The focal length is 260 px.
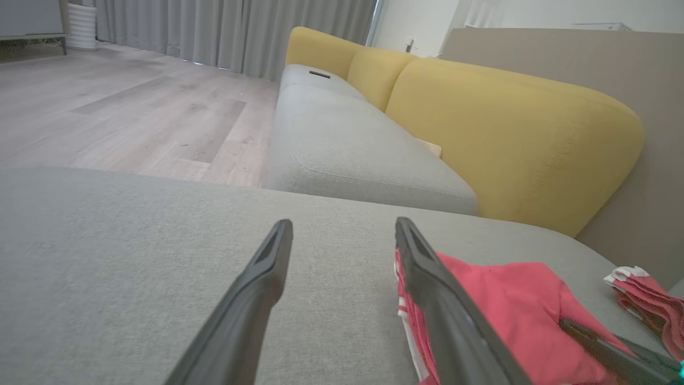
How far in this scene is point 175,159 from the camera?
42.63 inches

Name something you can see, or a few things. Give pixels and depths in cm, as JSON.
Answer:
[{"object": "yellow backrest", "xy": [507, 134], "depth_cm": 73.4}]

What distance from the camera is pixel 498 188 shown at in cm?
73.3

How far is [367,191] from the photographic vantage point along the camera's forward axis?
2.007 ft

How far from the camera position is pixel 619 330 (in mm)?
304

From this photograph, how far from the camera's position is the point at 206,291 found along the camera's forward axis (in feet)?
0.678

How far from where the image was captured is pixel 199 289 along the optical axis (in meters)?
0.207

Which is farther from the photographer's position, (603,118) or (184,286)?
(603,118)

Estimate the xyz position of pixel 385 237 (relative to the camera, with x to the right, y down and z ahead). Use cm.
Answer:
(5.6, 4.3, 33.9)

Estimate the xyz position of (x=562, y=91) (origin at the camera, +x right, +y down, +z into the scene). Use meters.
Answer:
(0.566, -0.289, 0.646)

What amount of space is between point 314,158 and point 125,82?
199.1 centimetres

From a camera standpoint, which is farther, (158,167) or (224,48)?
(224,48)

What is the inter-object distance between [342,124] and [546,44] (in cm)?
89.2

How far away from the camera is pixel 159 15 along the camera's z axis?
9.041 feet

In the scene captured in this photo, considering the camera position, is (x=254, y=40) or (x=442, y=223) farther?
(x=254, y=40)

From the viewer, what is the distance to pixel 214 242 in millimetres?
256

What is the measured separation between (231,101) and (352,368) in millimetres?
2252

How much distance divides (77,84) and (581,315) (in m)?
2.361
